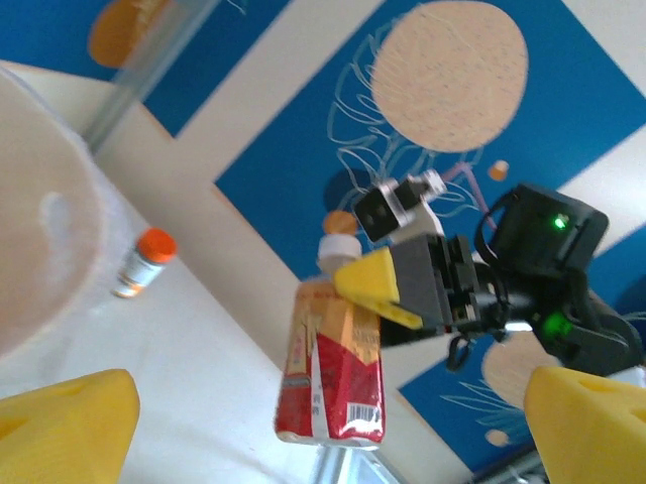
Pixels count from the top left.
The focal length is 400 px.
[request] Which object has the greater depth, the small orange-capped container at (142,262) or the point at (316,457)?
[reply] the point at (316,457)
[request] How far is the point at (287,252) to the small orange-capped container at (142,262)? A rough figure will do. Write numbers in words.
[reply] eleven inches
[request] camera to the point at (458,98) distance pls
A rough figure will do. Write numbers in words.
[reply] twenty-five inches
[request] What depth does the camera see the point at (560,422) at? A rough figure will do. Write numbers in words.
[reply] three inches
